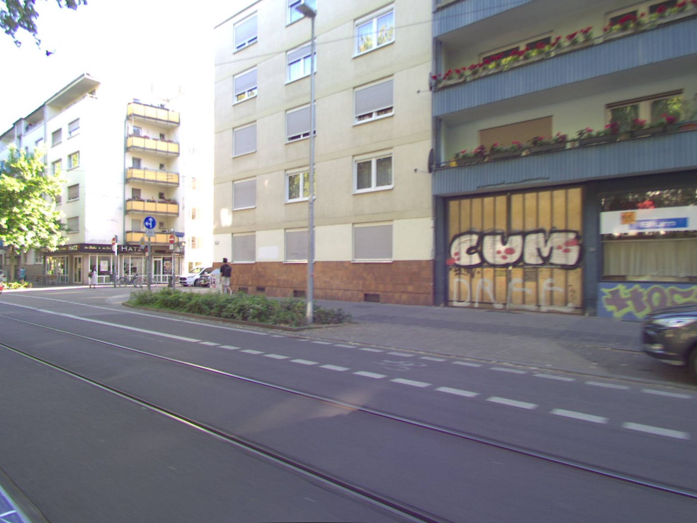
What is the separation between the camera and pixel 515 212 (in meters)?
14.3

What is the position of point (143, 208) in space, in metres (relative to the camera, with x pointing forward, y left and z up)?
(37.31, 18.16, 4.54)

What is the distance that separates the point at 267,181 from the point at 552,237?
12949mm

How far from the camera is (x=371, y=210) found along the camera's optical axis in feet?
57.0

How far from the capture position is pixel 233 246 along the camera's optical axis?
22763mm

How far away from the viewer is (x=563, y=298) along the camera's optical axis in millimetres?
13433

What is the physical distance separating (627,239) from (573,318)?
4191mm

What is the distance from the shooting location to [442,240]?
15.6 meters

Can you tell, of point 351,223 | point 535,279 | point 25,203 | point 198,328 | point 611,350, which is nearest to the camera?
point 611,350

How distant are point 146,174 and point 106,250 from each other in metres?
7.36

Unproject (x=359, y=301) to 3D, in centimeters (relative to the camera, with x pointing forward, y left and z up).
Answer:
(1769, -40, -158)

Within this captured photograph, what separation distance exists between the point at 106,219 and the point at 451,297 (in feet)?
106

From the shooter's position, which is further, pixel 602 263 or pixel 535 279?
pixel 535 279

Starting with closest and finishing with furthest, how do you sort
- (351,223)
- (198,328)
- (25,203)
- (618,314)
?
1. (198,328)
2. (618,314)
3. (351,223)
4. (25,203)

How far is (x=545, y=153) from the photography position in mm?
13121

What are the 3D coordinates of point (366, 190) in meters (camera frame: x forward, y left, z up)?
(17.68, -0.69, 2.79)

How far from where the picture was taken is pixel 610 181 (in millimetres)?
12673

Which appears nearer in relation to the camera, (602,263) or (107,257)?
(602,263)

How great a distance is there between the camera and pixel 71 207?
1430 inches

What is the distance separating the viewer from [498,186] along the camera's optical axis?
14.0 meters

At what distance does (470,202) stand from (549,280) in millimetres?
3470

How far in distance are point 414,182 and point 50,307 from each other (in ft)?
50.0

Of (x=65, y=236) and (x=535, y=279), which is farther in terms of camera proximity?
(x=65, y=236)
